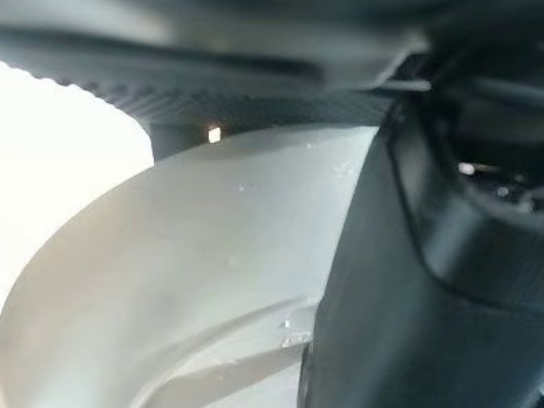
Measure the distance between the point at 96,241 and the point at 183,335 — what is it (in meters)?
0.04

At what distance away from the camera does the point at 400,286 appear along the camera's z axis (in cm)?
5.4

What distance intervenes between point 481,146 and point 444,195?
0.01 m

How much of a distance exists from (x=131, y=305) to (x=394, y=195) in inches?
3.52

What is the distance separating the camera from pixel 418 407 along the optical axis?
63mm

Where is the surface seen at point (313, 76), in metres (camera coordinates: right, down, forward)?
(0.006, -0.018, 0.062)

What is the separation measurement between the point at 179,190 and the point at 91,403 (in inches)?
3.16

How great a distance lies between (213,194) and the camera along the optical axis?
102mm

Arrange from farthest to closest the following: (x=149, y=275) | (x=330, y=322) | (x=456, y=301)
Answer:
1. (x=149, y=275)
2. (x=330, y=322)
3. (x=456, y=301)

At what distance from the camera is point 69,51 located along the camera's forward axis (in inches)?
2.40

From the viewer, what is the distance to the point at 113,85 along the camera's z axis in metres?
0.07

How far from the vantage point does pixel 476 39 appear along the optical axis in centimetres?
5.5

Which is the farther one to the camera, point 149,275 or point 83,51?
point 149,275

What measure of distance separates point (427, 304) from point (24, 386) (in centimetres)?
13.2

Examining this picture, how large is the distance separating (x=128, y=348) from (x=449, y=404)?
95 millimetres

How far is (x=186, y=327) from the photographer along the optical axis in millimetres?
121

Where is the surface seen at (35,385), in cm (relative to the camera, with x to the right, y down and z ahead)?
(-7.2, 5.6, 13.0)

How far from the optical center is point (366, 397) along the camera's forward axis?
69 mm

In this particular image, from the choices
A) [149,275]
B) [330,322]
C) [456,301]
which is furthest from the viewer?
[149,275]

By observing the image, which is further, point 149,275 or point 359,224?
point 149,275

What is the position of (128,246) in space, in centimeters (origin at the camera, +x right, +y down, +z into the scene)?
(-3.6, 1.1, 10.9)

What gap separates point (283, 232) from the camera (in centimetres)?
10.5

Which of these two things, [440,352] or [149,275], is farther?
[149,275]
